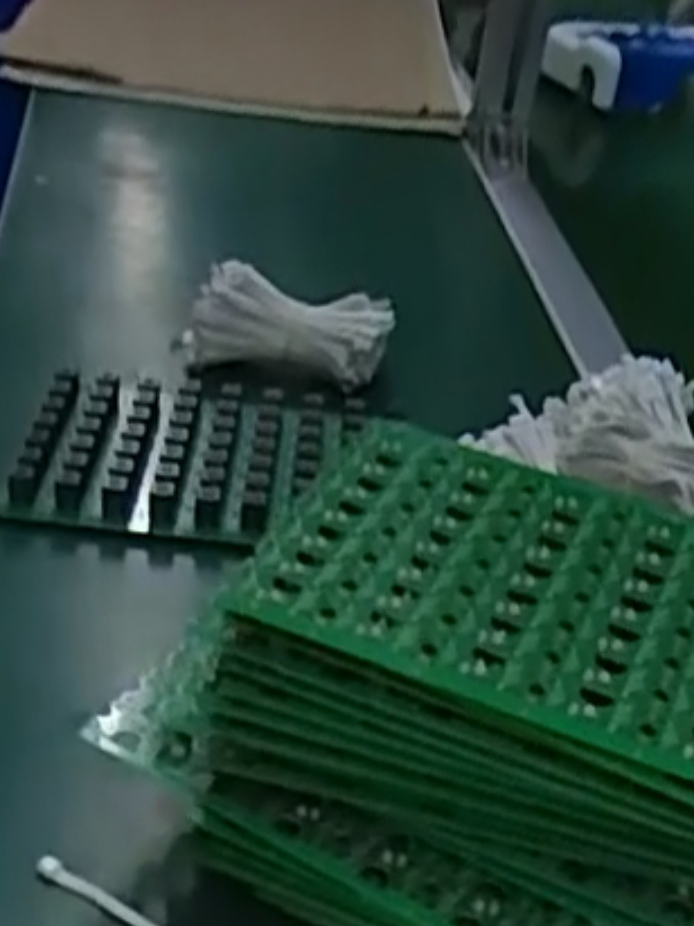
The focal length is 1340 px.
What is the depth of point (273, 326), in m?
0.679
